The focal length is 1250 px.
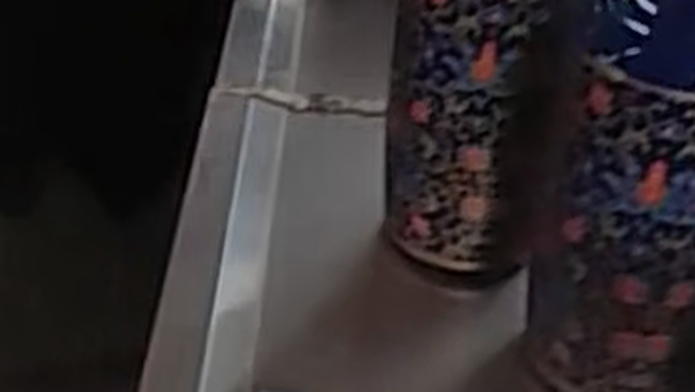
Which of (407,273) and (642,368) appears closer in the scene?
(642,368)

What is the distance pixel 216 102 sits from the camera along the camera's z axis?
68.9 cm

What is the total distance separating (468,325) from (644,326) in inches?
4.33

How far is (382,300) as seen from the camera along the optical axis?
0.601 m

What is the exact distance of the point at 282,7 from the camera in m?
0.858

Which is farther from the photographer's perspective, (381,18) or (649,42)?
(381,18)

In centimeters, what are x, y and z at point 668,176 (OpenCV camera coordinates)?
(11.1, -0.7, 44.3)

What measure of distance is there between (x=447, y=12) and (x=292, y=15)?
14.55 inches

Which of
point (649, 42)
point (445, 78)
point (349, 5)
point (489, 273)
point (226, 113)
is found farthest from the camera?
point (349, 5)

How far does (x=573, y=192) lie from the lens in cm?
46.5

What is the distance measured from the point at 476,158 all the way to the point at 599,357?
0.098 meters

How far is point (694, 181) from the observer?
44.4cm

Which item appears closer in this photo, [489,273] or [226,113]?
[489,273]

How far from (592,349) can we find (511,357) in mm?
47

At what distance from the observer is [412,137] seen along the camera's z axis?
1.802 ft

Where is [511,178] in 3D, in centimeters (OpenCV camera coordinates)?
(7.0, -0.8, 54.0)

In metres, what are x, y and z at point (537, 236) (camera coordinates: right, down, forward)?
(0.072, 0.015, 0.483)

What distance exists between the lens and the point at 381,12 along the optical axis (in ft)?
2.731

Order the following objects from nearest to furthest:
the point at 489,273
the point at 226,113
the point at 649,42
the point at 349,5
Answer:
the point at 649,42
the point at 489,273
the point at 226,113
the point at 349,5

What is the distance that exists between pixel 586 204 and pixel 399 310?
155 millimetres

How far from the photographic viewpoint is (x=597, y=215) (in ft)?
1.520

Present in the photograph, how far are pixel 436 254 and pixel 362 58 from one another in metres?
0.315

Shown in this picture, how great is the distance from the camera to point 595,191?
1.507 ft
